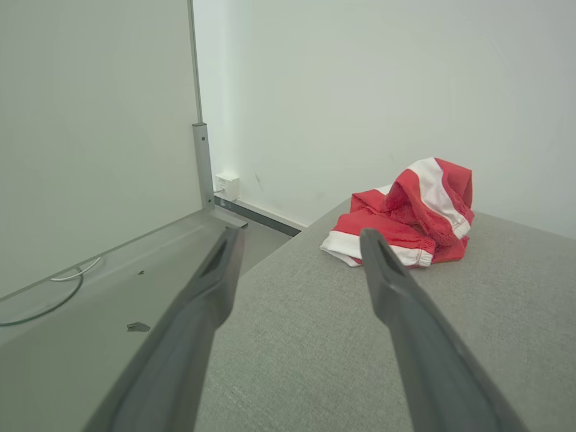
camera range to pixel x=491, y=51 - 57.8 cm
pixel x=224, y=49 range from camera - 97.4 cm
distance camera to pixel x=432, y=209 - 34.4 cm
